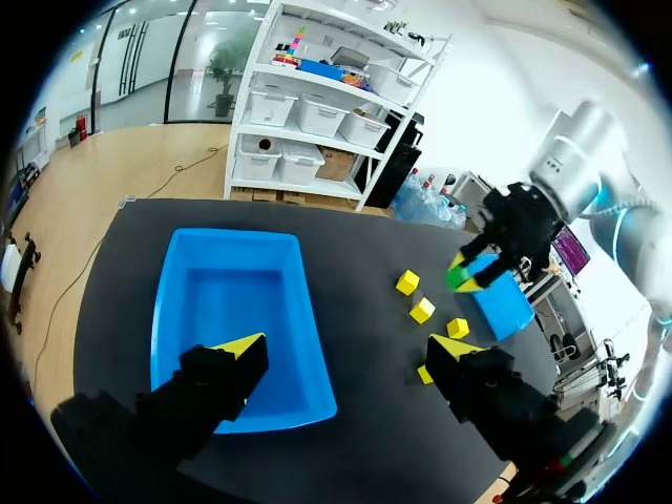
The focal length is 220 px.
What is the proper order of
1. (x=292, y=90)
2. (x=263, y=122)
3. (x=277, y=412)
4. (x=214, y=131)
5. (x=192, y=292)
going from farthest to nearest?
(x=214, y=131) → (x=292, y=90) → (x=263, y=122) → (x=192, y=292) → (x=277, y=412)

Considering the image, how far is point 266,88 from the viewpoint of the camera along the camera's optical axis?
3.578 feet

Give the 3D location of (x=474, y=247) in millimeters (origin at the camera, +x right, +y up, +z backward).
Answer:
(188, 14, -287)

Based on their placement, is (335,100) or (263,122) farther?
(335,100)

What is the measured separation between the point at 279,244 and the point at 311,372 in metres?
0.17

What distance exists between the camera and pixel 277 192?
1.63m

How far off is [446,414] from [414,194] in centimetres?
194.6

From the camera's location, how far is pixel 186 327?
0.21 m

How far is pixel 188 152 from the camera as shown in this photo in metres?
1.58

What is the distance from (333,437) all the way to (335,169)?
69.46 inches

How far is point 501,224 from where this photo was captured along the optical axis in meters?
0.23

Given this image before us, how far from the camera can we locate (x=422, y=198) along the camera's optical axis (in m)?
1.88

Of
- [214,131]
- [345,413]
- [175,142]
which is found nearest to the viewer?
[345,413]

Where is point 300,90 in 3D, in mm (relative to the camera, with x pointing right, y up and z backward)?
(-359, 1312, -1361)

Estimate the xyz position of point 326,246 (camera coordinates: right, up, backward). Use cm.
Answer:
(-3.7, 1.9, -40.7)

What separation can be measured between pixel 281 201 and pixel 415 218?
47.03 inches

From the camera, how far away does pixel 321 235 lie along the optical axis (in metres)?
0.42

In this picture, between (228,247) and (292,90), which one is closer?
(228,247)

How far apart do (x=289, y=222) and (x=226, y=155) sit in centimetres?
194.2

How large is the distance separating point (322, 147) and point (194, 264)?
1.53 m

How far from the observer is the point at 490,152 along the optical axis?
93.75 inches

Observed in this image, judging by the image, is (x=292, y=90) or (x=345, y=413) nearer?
(x=345, y=413)

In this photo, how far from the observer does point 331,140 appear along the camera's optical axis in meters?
1.32
